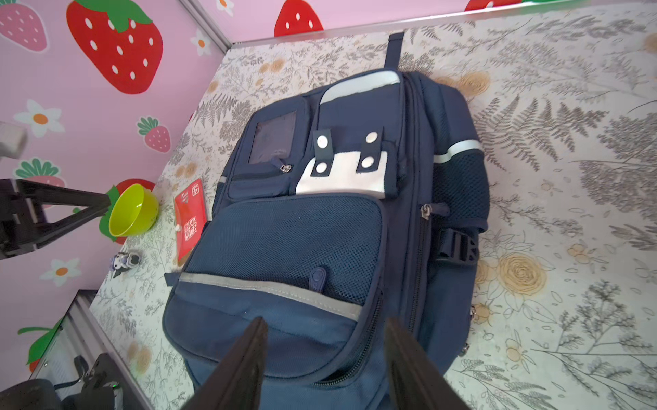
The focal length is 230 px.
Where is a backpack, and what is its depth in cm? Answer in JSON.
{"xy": [336, 244], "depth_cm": 20.6}
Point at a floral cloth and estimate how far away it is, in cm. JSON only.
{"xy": [555, 76], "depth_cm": 28.1}
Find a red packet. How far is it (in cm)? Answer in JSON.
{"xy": [190, 201], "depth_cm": 48.9}
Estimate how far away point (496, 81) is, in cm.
30.9
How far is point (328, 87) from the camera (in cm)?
35.2
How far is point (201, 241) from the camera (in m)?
0.30
